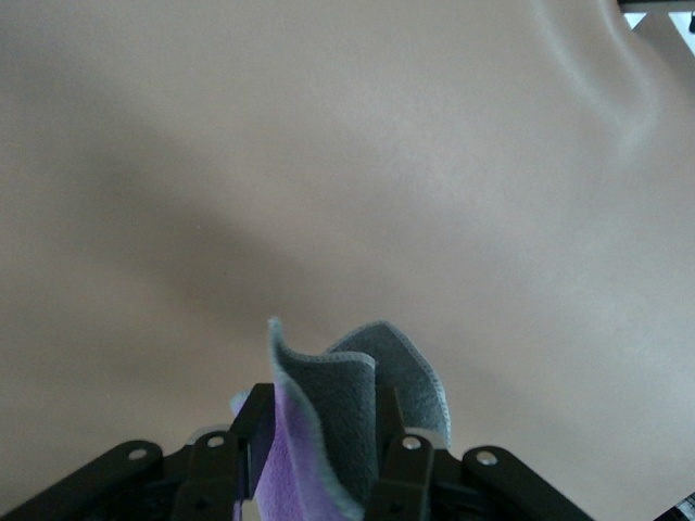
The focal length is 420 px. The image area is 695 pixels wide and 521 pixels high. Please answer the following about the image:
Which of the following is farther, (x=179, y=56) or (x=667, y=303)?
(x=667, y=303)

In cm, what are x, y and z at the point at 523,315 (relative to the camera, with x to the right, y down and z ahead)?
(25.2, 7.3, 61.0)

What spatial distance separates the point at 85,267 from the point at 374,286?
31.5cm

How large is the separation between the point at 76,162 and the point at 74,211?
0.159 feet

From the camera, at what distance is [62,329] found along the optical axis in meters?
0.452

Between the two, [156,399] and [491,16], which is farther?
[156,399]

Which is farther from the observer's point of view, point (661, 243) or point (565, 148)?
point (661, 243)

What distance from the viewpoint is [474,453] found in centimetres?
11.3

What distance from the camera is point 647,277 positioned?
63.3cm

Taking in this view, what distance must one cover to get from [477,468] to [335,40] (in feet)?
1.235

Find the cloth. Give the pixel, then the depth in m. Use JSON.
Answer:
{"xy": [326, 434], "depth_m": 0.150}

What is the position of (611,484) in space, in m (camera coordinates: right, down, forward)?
(0.598, 0.503, 0.956)

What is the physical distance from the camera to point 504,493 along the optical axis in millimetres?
96

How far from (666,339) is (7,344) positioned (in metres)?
0.961

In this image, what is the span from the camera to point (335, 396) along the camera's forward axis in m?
0.155

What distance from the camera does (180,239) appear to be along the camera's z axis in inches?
17.11

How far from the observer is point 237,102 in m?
0.384

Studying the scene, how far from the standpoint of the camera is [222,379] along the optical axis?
1.763ft
